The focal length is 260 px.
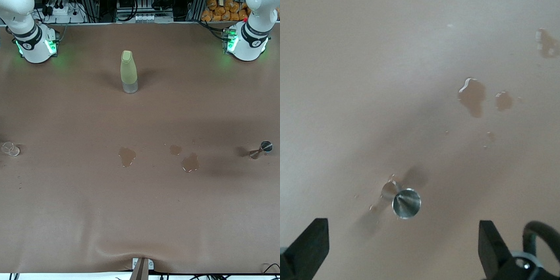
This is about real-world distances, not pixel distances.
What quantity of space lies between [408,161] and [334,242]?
212 millimetres

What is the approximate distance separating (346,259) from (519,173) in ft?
1.44

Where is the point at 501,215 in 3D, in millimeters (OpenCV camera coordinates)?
(194, 181, 611)

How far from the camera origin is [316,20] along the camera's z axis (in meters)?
0.49

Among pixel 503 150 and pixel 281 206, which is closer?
pixel 281 206

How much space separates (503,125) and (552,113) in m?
0.16

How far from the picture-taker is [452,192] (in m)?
0.57

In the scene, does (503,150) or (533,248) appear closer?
(533,248)

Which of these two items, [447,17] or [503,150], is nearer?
[447,17]

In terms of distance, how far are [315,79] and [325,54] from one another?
5.4 cm

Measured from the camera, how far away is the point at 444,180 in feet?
1.86

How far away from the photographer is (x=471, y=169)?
589mm

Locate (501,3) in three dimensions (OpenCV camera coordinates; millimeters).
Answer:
(202, -341, 629)

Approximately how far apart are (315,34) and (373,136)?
0.742ft

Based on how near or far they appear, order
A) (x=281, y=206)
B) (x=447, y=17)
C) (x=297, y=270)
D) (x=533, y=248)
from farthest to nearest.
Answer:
(x=447, y=17) > (x=281, y=206) > (x=533, y=248) > (x=297, y=270)

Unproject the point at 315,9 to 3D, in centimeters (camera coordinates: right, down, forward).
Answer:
(-20.3, -25.3, 48.8)

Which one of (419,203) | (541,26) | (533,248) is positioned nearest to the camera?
(533,248)

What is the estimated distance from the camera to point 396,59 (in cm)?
53.8

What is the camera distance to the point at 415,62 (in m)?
0.55

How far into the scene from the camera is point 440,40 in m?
0.57

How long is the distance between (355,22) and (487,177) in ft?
1.46

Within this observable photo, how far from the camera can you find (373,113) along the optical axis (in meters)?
0.52

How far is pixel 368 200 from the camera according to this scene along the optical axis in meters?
0.51
